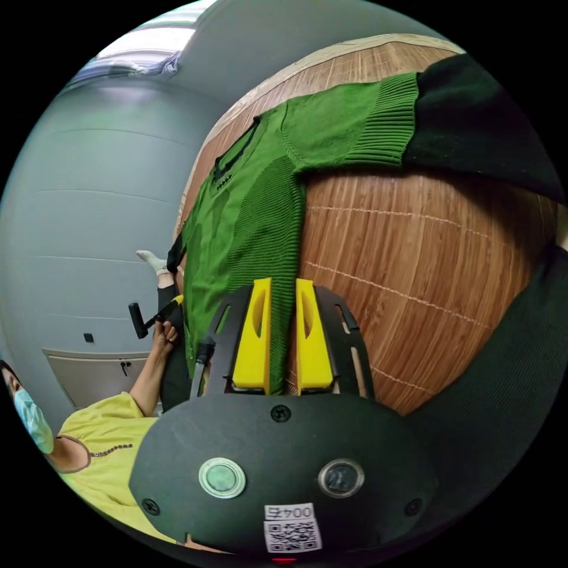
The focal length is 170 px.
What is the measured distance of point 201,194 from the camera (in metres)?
0.542

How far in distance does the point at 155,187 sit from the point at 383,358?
1.806 m

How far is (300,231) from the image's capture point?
0.203 metres

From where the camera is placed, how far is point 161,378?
1.548 feet

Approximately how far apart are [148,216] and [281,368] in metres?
1.677

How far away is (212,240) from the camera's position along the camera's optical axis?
39.9 centimetres

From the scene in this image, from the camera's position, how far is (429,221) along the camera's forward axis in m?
0.103

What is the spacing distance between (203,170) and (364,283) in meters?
0.852

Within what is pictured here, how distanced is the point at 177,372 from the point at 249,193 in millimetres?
656

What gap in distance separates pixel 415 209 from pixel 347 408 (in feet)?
0.525

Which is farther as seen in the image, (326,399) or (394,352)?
(394,352)

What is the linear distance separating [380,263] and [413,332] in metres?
0.069

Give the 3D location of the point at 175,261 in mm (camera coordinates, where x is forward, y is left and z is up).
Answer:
(764, 590, 147)

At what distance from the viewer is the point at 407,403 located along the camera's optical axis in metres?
0.109

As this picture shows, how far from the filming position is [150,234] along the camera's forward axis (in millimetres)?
1166

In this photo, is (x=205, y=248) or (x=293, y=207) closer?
(x=293, y=207)

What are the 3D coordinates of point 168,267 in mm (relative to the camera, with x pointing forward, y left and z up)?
(790, 656, 118)

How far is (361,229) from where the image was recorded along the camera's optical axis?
0.496 feet

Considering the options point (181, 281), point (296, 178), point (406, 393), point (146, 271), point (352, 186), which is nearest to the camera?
point (406, 393)

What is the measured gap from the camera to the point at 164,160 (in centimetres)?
96.5

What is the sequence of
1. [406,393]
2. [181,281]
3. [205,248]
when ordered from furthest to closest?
[181,281]
[205,248]
[406,393]

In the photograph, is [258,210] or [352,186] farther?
[258,210]

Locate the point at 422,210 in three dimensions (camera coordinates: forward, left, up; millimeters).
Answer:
(107, -119, 68)
